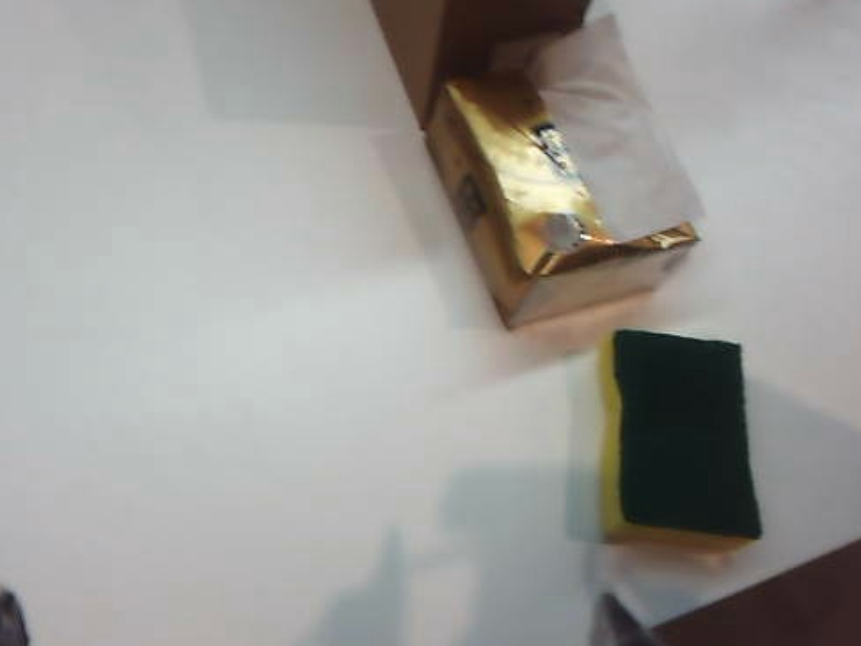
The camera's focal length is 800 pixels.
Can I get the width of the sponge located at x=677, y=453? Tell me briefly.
6.9 cm or so.
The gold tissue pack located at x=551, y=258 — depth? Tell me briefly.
40.9 cm or so.
